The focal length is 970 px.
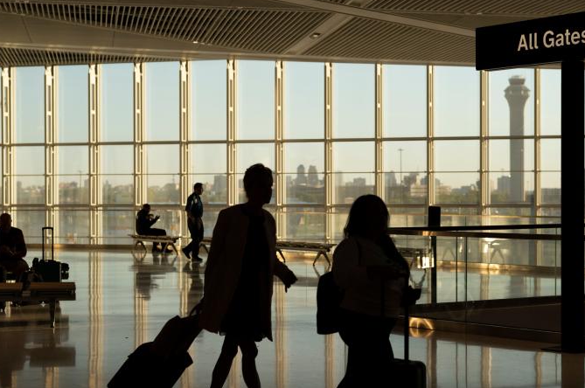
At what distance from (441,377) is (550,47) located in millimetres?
2995

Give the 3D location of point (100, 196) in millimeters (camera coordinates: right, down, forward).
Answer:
(-5781, 67, 29091)

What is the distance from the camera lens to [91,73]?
29.1 m

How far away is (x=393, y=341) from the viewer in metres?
9.06

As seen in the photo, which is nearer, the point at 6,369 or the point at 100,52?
the point at 6,369

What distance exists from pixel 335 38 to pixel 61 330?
11.4 meters

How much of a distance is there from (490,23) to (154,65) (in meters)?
13.5

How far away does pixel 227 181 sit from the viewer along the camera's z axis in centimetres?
2841

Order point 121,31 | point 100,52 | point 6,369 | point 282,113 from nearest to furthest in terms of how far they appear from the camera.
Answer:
point 6,369 < point 121,31 < point 100,52 < point 282,113

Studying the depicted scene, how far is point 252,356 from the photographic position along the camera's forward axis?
5444 millimetres

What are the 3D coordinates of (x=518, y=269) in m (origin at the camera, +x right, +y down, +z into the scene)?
(2.37, 0.79, 10.14)

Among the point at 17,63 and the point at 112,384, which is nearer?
the point at 112,384

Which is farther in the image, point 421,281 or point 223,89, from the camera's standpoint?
point 223,89

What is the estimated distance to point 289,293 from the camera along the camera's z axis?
13.8m

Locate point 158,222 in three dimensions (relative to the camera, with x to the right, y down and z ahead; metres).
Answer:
(-3.98, 0.85, 28.74)

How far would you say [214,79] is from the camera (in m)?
28.2

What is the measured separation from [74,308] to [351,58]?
13.5 metres

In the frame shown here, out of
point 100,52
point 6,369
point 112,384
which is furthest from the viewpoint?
point 100,52

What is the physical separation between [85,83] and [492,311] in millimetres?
21750

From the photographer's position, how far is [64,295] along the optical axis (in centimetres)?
1008

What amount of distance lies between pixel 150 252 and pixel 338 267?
20.9 m

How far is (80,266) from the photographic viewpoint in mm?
19569

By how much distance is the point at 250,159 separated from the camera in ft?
92.0
